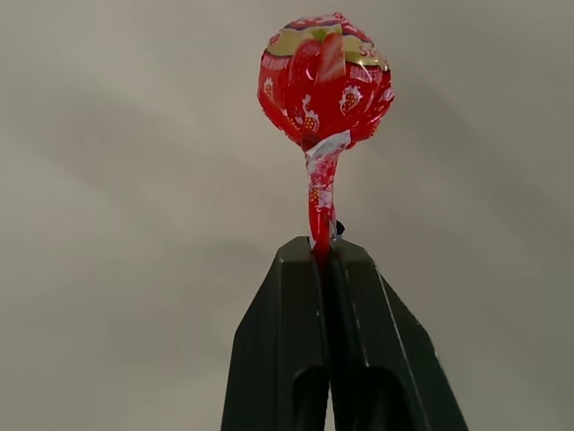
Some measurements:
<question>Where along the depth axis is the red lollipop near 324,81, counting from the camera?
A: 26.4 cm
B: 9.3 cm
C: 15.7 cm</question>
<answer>B</answer>
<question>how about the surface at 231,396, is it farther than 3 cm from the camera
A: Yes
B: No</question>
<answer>A</answer>
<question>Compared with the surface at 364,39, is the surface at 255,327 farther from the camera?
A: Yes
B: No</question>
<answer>B</answer>
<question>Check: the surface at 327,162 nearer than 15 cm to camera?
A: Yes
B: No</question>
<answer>A</answer>
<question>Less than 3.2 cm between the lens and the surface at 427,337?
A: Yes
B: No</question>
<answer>B</answer>
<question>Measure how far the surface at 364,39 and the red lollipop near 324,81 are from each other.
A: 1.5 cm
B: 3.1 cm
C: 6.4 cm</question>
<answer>A</answer>
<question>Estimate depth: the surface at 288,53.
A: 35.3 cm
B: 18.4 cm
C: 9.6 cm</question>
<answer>C</answer>
